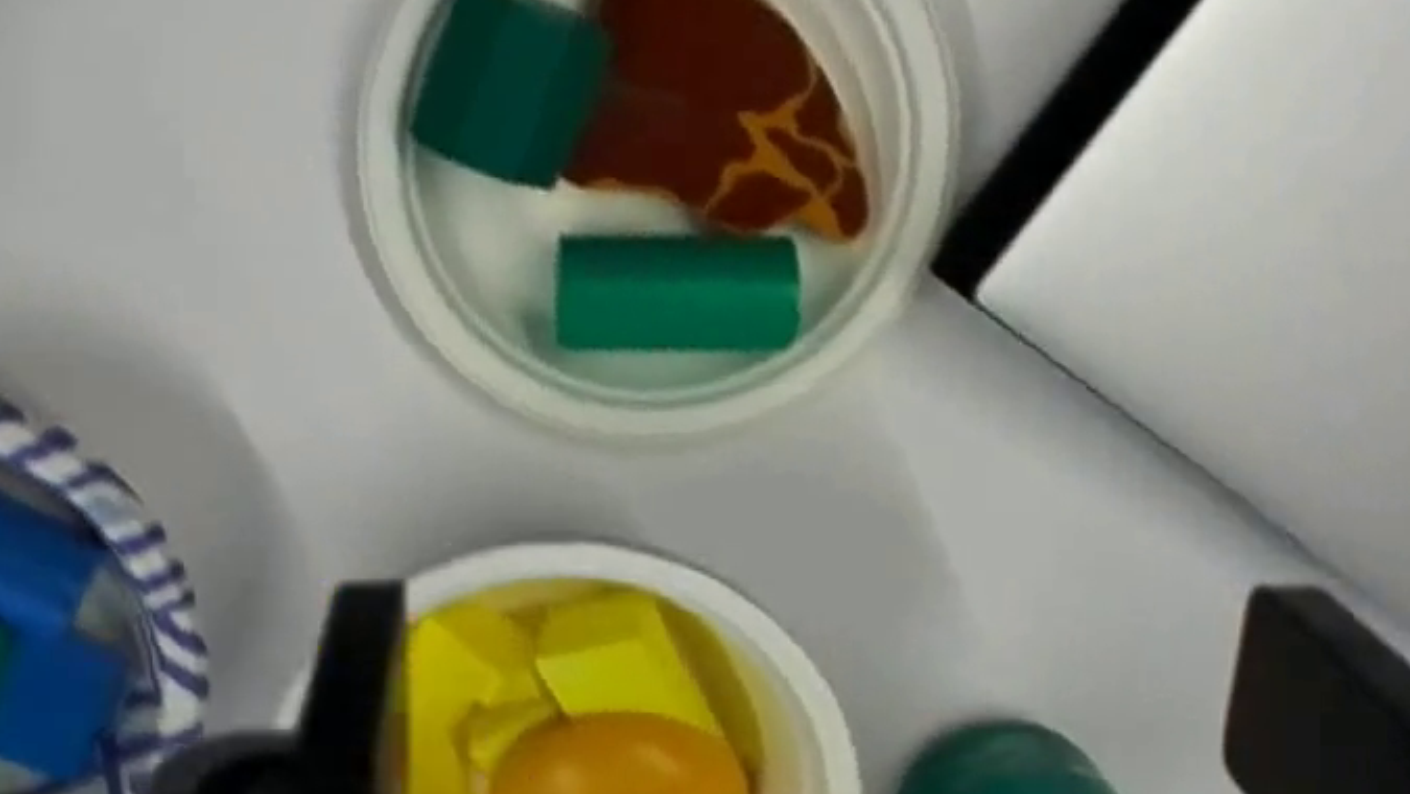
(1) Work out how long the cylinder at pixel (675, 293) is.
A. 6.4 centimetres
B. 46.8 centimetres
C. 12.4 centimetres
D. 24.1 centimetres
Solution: A
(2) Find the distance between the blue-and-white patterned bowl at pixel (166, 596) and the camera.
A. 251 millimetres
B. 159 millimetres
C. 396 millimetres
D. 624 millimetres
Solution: C
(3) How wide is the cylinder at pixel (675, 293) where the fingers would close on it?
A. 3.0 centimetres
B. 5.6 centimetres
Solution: A
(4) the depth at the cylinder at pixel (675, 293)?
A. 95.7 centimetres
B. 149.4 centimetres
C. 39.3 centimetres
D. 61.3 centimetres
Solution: C
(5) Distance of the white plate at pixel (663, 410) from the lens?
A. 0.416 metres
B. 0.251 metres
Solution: A
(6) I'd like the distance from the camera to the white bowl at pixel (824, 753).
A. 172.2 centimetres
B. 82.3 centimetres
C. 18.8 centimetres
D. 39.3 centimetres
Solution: D
